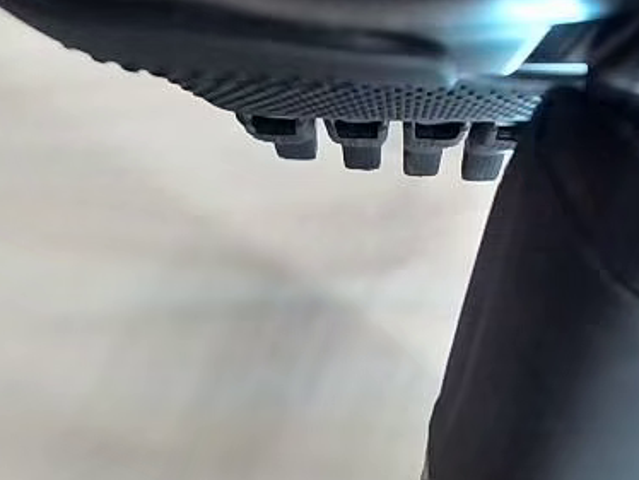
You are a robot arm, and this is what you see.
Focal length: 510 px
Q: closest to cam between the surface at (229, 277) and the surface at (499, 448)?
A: The surface at (499, 448) is the nearer one.
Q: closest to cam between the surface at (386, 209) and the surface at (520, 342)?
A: The surface at (520, 342) is the nearer one.
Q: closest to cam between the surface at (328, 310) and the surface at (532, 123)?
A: The surface at (532, 123) is the nearer one.
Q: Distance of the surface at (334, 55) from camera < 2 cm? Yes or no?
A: no
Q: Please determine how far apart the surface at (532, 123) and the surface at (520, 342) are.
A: That's roughly 3 cm.
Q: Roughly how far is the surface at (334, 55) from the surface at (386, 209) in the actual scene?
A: They're about 17 cm apart.
